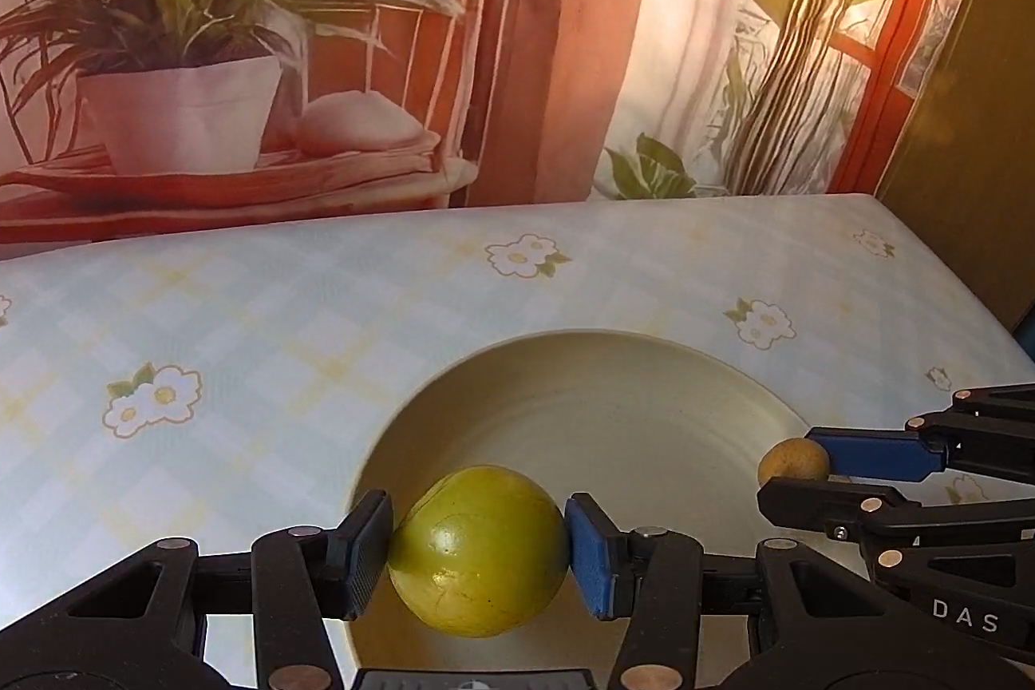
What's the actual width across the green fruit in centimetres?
3.9
